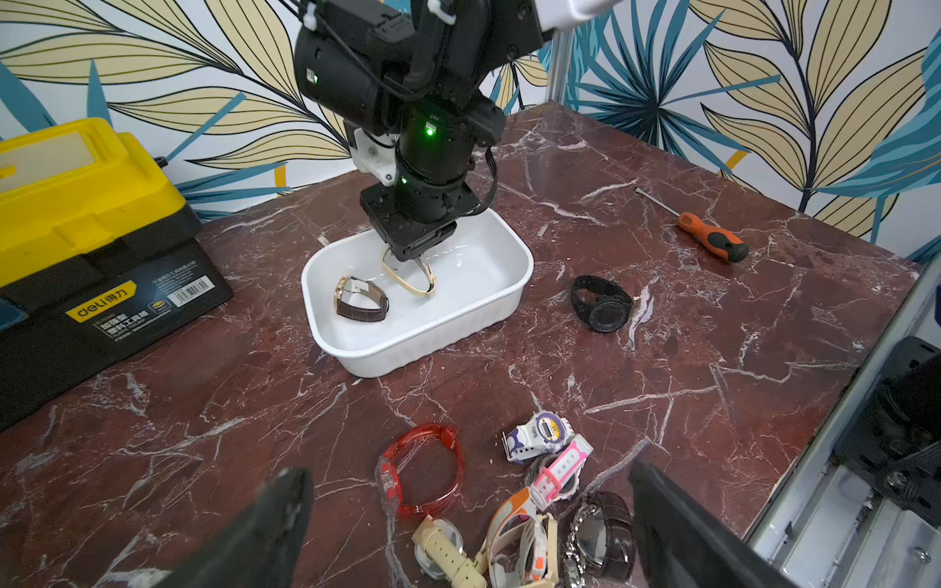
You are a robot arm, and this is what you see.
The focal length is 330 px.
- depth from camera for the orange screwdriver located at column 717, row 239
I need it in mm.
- approx. 453 mm
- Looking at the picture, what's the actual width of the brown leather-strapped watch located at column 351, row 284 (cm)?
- approx. 6.3 cm
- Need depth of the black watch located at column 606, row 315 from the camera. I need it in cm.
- approx. 37.3 cm
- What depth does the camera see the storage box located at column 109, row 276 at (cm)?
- approx. 32.4 cm
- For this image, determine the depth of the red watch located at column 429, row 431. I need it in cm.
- approx. 30.9 cm
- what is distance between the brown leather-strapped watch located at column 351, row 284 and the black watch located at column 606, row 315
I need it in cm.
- approx. 30.5 cm
